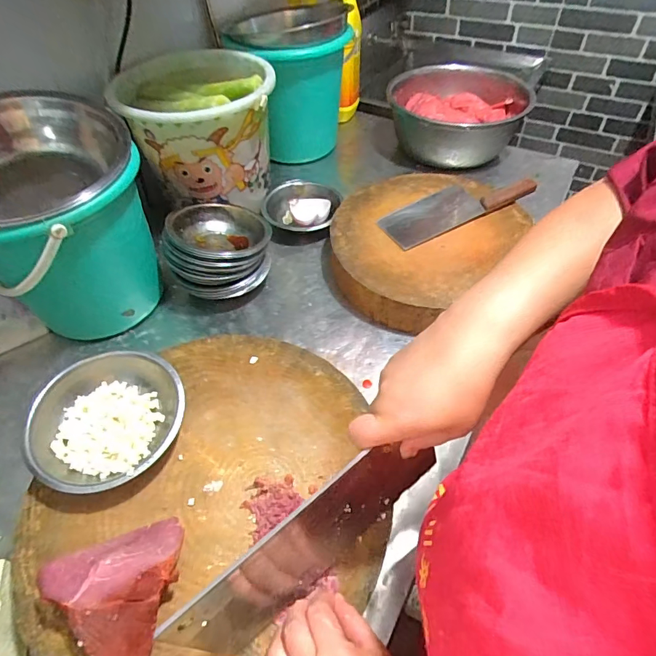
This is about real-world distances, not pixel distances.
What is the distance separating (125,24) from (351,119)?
1.863ft

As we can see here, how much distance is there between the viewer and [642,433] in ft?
0.55

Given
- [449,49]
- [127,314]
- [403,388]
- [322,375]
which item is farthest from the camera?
[449,49]

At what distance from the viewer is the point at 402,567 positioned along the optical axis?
49.2cm

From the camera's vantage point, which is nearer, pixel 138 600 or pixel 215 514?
pixel 138 600

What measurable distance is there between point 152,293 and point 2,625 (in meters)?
0.47

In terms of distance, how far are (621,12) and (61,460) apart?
172.9cm

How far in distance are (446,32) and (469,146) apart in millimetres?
824

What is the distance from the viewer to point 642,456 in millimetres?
163

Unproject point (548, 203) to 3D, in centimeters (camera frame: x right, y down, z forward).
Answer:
(48.0, -27.1, 91.6)

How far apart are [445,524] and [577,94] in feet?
5.30

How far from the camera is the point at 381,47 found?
4.415 feet

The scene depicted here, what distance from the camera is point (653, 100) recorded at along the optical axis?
51.26 inches

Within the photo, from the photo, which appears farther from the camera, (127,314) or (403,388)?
(127,314)

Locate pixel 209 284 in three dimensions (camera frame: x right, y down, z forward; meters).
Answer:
(-0.193, -0.071, 0.685)

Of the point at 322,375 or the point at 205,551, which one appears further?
the point at 322,375

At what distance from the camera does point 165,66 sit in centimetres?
77.3

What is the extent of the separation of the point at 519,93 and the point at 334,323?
79.1 cm

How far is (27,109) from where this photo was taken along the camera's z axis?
0.58m

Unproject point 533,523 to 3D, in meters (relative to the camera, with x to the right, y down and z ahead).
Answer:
(0.094, 0.090, 0.193)

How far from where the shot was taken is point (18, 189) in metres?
0.59

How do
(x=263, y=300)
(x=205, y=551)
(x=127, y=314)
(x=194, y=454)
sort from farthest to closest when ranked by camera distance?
(x=263, y=300) > (x=127, y=314) > (x=194, y=454) > (x=205, y=551)

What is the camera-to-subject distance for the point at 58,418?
0.48 metres
